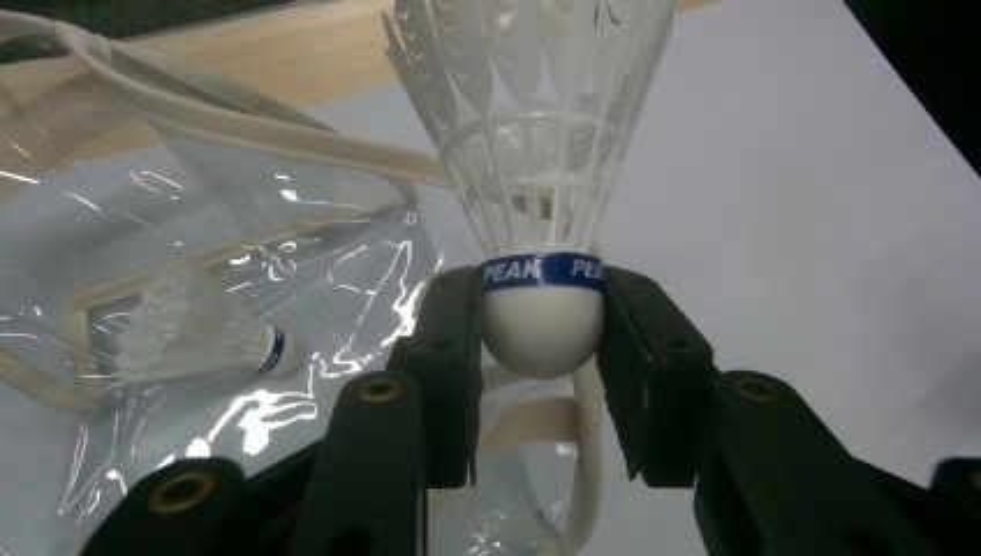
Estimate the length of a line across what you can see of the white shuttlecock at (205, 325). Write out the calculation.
Actual span ≈ 5.1 cm
Edge pixels: (203, 268), (208, 372)
Span in the image = sqrt((208 - 203)^2 + (372 - 268)^2) = 104 px
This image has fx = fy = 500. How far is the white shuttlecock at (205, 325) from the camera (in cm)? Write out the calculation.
Depth = focal length * actual span / span in the image = 500 * 5.1 / 104 = 24.5 cm
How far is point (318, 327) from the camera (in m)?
0.306
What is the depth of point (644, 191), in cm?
38.9
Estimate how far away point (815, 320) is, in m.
0.385
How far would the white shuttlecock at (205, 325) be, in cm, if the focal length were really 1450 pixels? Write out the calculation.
Depth = focal length * actual span / span in the image = 1450 * 5.1 / 104 = 71.1 cm
